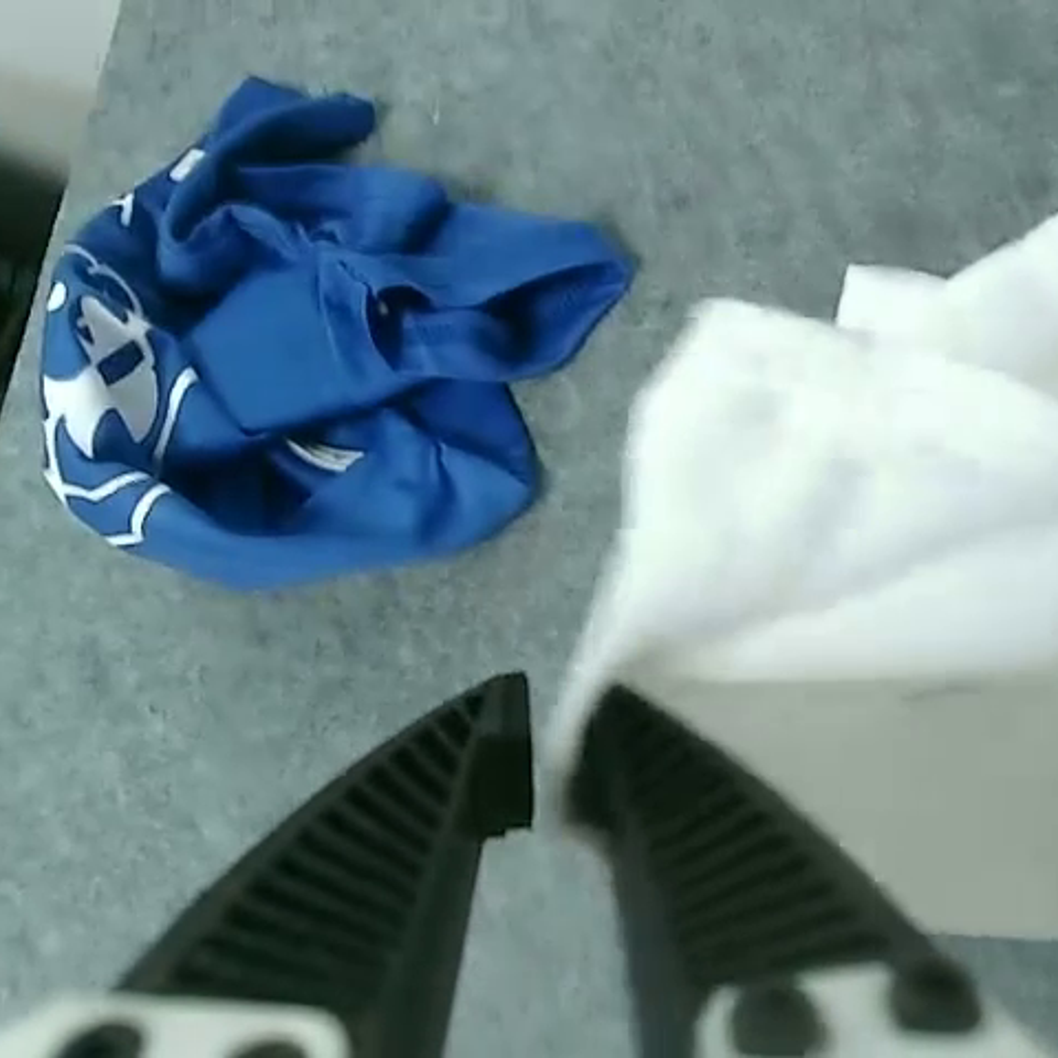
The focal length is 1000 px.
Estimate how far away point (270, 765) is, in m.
0.28
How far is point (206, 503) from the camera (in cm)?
29.4
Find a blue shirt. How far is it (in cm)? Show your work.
Location: (285, 351)
Edge pixels: (208, 578), (389, 168)
Apparent size = sqrt((389 - 208)^2 + (578 - 168)^2) = 448 px
Real size ≈ 13.0 cm
Distance = focal length * real size / apparent size = 1000 * 13.0 / 448 = 29.0 cm
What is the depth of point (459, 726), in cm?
12.2
